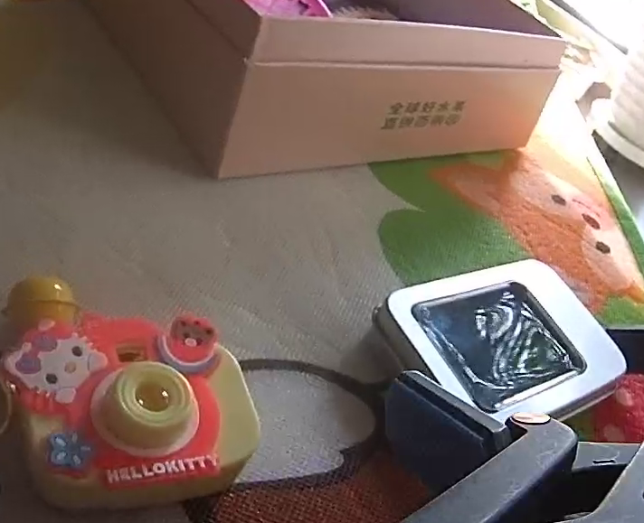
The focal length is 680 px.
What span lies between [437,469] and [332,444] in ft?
0.222

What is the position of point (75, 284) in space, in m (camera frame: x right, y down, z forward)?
(-0.074, 0.008, 0.196)

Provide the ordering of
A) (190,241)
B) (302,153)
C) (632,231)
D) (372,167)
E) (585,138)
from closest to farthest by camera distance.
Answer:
(190,241) < (302,153) < (372,167) < (632,231) < (585,138)

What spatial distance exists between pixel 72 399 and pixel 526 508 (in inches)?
3.86

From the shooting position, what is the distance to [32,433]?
13.4cm

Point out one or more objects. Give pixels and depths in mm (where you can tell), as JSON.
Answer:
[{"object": "window lid", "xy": [496, 350]}, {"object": "pink cardboard box", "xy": [383, 95], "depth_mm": 272}]

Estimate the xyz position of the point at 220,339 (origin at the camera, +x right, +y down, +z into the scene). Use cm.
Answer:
(-3.0, 2.3, 20.0)

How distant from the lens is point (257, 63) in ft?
0.742

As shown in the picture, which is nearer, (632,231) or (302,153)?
(302,153)

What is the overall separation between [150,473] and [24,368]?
3.8 cm

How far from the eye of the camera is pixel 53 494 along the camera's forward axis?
13.4 centimetres

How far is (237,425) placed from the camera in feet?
0.499

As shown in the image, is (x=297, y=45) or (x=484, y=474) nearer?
(x=484, y=474)

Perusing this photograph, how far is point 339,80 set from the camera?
9.99 inches

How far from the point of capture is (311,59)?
0.239 metres

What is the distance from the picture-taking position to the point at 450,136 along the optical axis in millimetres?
320

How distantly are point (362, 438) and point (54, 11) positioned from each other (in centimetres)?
27.7

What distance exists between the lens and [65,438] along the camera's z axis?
13.5 centimetres
